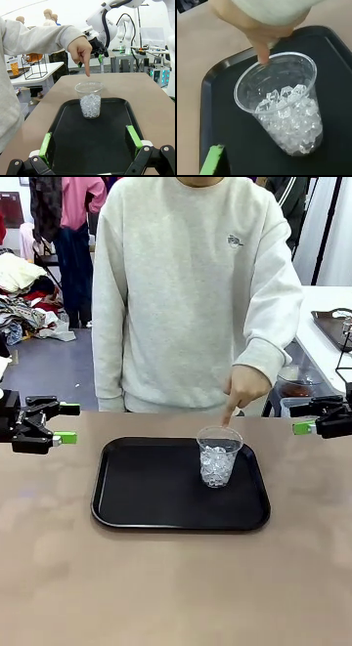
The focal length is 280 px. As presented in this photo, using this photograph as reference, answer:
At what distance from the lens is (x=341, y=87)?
0.37 m

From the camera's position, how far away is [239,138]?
0.38 m

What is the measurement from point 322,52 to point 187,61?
0.33 meters

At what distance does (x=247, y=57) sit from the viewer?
0.53m

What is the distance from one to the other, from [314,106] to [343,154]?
0.222 feet

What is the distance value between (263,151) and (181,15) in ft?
2.30

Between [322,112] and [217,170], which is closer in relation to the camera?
[217,170]

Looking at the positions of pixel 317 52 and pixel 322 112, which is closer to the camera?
pixel 322 112

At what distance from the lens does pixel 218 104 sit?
0.45m

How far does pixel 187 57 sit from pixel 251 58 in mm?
196

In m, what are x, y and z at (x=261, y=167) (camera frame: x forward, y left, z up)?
(0.328, 0.004, -0.098)

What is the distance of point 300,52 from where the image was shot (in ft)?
1.54

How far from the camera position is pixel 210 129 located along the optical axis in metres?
0.41

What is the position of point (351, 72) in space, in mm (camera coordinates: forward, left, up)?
(383, -124, 20)

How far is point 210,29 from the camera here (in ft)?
2.31

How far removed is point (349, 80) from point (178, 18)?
2.305 ft

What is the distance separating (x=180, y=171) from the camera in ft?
1.23

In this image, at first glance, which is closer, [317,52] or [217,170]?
[217,170]

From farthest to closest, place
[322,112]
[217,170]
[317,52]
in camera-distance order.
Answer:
[317,52] → [322,112] → [217,170]

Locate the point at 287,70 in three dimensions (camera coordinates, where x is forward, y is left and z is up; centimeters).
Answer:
(29.9, -2.5, 1.8)

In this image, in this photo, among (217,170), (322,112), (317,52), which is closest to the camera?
(217,170)

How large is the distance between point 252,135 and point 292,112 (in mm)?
123

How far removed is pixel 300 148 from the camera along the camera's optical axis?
30.5cm
